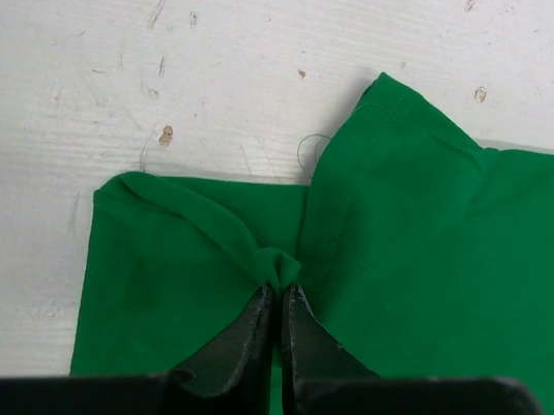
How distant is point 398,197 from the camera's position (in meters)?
0.193

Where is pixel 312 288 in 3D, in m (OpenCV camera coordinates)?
(0.017, 0.039, 0.193)

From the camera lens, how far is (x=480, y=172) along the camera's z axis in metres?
0.203

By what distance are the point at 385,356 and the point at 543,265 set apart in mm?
105

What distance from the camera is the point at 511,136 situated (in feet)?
0.701

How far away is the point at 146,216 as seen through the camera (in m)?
0.184

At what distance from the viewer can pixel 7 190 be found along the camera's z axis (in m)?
0.181

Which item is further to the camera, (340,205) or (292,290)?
(340,205)

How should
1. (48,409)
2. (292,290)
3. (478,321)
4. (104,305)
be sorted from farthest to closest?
(478,321)
(104,305)
(292,290)
(48,409)

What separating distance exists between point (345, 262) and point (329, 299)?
0.064ft

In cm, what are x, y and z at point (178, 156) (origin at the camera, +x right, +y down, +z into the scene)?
(-4.5, -2.3, 19.0)

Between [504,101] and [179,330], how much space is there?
0.205 meters

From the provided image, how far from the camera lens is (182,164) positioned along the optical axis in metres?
0.191

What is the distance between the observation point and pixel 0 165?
180 millimetres

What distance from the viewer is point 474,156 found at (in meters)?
0.198

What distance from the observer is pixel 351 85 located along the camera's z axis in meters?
0.200

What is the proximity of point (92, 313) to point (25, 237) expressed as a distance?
0.044 metres

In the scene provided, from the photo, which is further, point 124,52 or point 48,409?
point 124,52

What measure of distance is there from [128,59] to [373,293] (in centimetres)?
15.8

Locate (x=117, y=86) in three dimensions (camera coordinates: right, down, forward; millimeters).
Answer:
(-70, -53, 185)

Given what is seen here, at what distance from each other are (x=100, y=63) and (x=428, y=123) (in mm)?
154

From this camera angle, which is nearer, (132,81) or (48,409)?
(48,409)

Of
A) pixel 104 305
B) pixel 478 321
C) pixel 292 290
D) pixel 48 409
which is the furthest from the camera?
pixel 478 321
